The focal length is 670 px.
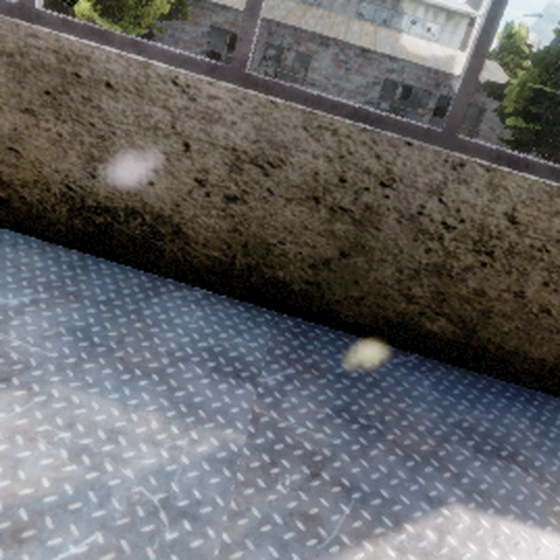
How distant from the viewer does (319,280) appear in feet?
9.88

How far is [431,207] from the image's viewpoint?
112 inches

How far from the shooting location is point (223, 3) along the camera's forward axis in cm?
2270

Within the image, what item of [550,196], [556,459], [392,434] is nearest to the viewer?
[392,434]

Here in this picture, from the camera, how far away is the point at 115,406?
2.11 metres

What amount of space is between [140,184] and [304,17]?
78.0 feet

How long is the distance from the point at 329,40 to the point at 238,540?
75.3 ft

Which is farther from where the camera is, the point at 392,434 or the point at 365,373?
the point at 365,373

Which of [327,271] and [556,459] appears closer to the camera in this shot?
[556,459]

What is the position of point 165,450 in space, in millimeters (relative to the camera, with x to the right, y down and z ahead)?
(-345, 512, 1995)

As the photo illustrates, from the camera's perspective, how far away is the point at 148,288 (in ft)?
9.63

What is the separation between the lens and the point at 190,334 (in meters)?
2.67

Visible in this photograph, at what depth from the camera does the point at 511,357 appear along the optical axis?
10.0 feet

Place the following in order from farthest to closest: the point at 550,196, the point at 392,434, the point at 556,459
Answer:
1. the point at 550,196
2. the point at 556,459
3. the point at 392,434

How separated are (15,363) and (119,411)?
1.29ft

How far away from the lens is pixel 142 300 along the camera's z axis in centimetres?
281

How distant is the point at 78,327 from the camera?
247 cm

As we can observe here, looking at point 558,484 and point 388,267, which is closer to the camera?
point 558,484

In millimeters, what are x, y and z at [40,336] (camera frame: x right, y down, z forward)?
(-853, 199, 2353)

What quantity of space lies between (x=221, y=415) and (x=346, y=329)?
1.01m

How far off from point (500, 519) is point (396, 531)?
42 centimetres

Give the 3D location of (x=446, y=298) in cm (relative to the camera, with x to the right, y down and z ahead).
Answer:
(74, 8, 299)

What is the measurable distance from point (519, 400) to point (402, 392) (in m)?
0.61
